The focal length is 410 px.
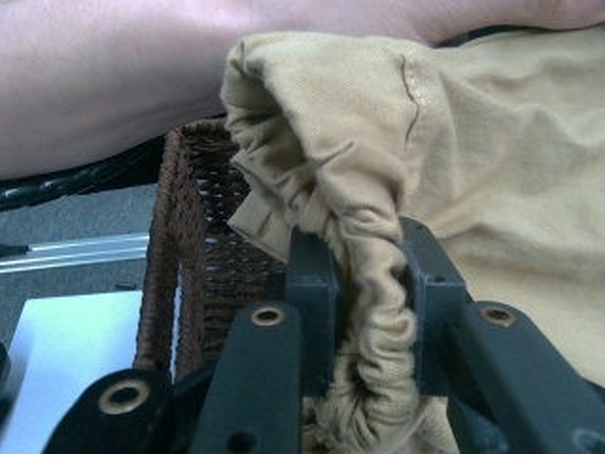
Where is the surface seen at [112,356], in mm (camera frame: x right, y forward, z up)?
(-136, 299, -93)

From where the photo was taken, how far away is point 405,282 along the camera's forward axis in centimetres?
8.0

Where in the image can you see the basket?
(193, 235)

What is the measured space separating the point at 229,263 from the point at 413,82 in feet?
0.910

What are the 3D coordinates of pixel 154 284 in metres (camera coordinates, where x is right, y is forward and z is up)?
(-0.071, 0.199, -0.028)

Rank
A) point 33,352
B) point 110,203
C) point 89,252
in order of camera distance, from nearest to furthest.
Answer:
1. point 33,352
2. point 89,252
3. point 110,203

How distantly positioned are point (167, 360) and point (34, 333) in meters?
0.177

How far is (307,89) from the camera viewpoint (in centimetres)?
8.0

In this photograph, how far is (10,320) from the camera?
104.5 centimetres

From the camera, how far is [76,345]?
30.4 centimetres

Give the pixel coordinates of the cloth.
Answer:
[560, 190]

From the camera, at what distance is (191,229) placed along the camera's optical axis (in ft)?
0.940

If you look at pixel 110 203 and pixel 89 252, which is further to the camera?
pixel 110 203

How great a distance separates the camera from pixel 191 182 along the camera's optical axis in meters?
0.310

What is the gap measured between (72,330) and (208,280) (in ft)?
0.342

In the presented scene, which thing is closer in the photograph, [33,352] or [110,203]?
[33,352]

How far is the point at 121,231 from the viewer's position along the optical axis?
123.2 cm

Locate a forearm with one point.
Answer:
[69, 86]

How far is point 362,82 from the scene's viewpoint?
3.33 inches

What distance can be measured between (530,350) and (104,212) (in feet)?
4.532
